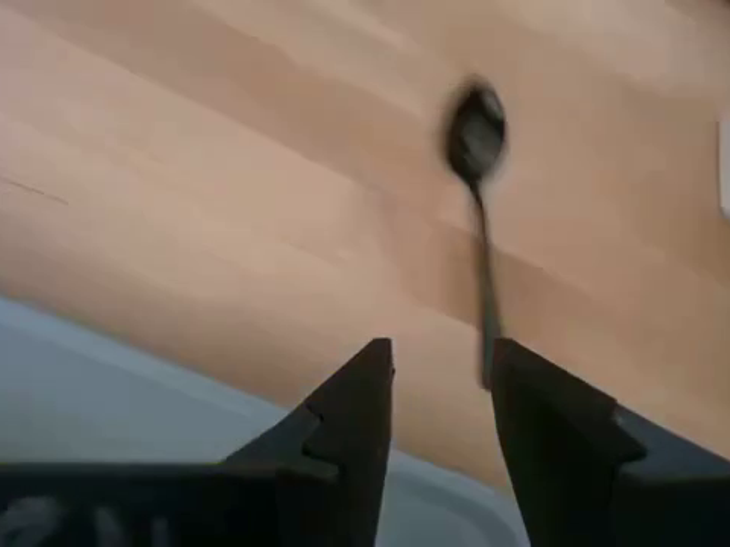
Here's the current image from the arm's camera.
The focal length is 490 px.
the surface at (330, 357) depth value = 0.263m.
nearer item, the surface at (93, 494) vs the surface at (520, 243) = The surface at (93, 494).
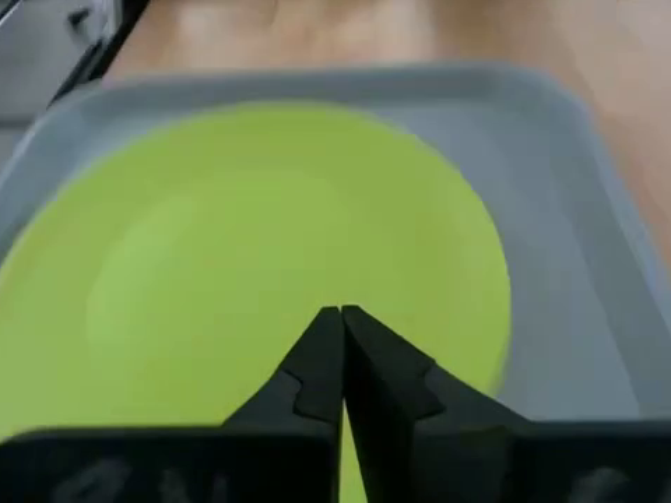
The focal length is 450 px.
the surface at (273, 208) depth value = 0.260m.
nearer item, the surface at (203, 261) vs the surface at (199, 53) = The surface at (203, 261).
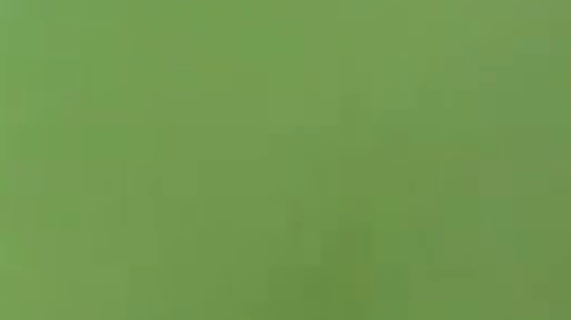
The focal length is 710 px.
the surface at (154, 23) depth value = 0.157m.
